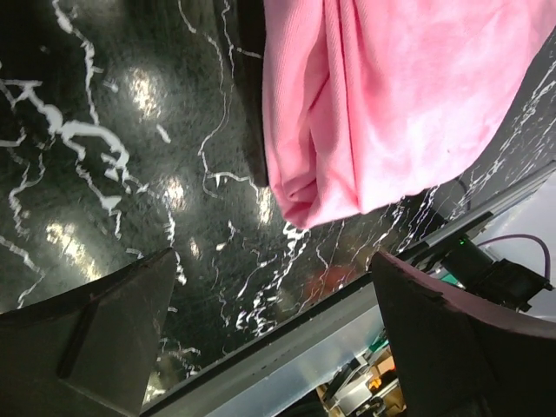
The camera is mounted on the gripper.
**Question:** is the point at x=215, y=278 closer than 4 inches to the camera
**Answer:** No.

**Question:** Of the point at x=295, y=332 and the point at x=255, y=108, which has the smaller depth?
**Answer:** The point at x=255, y=108.

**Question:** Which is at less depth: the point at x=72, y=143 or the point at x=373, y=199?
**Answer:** The point at x=72, y=143.

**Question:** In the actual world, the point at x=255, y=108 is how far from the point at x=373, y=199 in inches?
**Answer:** About 3.0 inches.

